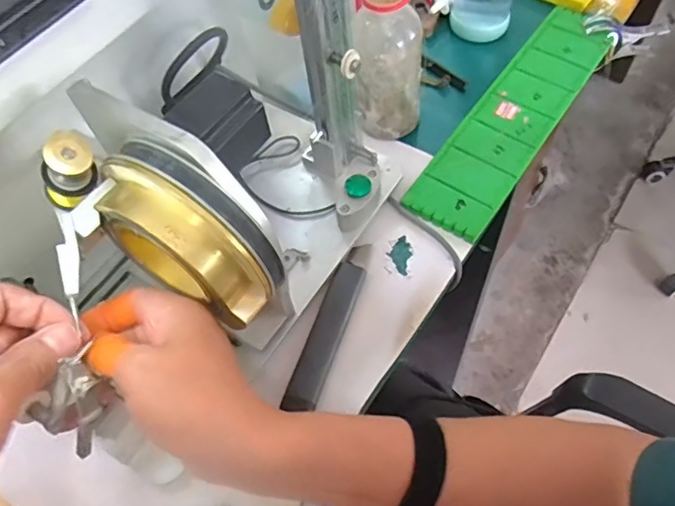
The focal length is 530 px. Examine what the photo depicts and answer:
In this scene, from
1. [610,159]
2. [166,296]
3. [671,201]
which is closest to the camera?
[166,296]

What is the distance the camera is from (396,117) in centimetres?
55.2

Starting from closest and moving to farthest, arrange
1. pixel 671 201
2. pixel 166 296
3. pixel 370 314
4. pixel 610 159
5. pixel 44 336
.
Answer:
pixel 44 336, pixel 166 296, pixel 370 314, pixel 671 201, pixel 610 159

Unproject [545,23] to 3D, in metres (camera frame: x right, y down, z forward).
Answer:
(0.244, -0.264, 0.627)

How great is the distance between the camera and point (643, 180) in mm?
1380

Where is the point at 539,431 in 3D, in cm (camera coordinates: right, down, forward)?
(13.3, 11.7, 33.0)

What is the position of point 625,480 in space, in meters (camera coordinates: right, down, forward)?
(0.182, 0.144, 0.312)

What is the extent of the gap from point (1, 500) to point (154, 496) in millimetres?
106

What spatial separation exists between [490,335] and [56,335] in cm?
109.3

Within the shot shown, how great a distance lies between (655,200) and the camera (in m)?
1.320

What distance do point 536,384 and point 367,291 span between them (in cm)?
86.7

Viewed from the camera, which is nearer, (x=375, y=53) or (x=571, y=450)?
(x=571, y=450)

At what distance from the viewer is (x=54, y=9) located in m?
0.324

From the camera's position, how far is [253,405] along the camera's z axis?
0.945 ft

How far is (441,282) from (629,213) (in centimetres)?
107.4

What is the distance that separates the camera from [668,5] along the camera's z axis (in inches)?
59.86

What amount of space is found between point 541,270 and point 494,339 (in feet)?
0.766

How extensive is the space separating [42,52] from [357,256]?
28.2cm

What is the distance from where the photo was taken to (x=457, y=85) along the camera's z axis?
1.989ft

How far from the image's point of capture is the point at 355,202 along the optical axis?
481mm

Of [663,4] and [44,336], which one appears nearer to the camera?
[44,336]

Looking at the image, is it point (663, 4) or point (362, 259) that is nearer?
point (362, 259)

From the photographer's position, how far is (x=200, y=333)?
30.4 centimetres
